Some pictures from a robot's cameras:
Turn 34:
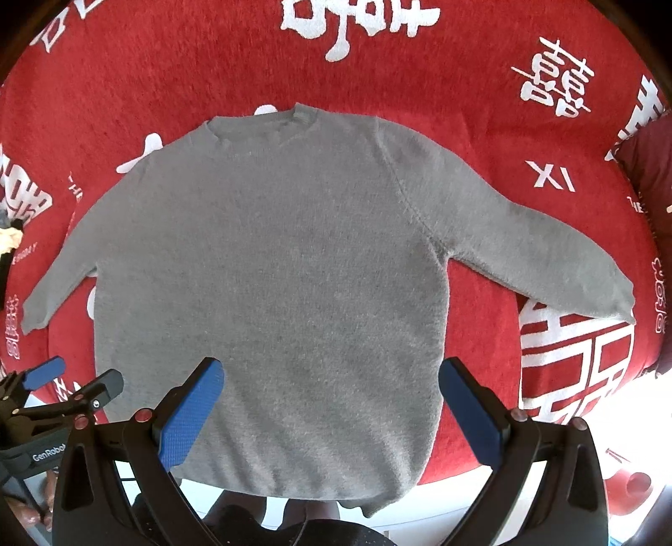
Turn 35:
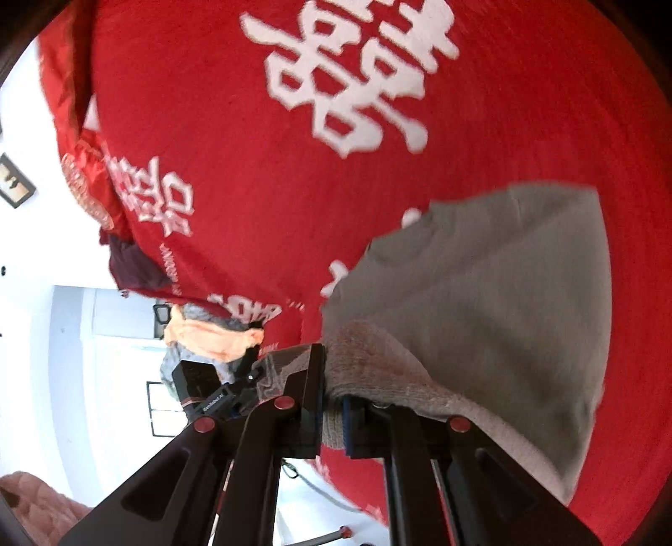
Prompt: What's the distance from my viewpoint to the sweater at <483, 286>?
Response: About 21.6 centimeters

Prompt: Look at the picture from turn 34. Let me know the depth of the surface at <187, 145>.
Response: About 29.6 centimeters

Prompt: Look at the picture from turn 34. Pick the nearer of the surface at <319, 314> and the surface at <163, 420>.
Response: The surface at <163, 420>

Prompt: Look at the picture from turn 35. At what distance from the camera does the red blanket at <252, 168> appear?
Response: About 31.7 centimeters

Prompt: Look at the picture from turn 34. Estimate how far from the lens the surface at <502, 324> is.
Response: About 23.4 centimeters

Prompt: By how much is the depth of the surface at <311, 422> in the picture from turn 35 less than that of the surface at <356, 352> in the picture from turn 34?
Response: 14.3 centimeters

